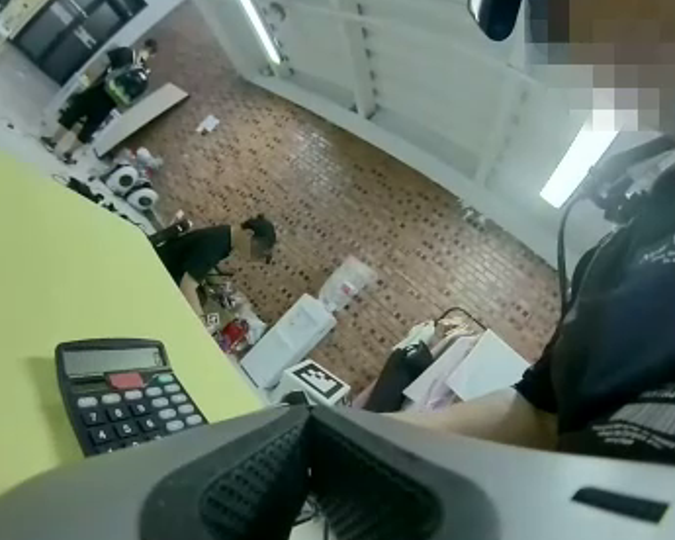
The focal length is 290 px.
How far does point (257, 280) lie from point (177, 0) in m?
7.75

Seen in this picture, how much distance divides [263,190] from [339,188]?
2.894ft

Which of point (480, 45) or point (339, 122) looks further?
point (339, 122)

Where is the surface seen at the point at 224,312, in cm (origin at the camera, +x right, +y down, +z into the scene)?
(-89.3, 34.0, 222.7)

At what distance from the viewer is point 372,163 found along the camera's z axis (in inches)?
118.96

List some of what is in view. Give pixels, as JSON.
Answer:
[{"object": "calculator", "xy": [124, 394]}]

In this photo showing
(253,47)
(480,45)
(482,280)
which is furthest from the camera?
(253,47)

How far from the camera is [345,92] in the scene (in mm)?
3366

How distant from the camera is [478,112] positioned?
7.463 feet

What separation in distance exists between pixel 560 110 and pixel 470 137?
0.97 m

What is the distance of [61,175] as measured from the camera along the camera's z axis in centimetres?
206.5

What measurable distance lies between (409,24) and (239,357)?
3.06 metres

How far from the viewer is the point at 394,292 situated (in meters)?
2.61

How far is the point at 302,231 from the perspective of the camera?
9.713 ft

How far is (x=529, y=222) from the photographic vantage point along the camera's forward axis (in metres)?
2.51

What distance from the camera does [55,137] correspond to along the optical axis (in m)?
2.15

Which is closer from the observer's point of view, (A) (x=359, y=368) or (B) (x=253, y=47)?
(A) (x=359, y=368)

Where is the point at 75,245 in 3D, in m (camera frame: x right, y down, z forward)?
(-0.419, -0.038, 0.370)
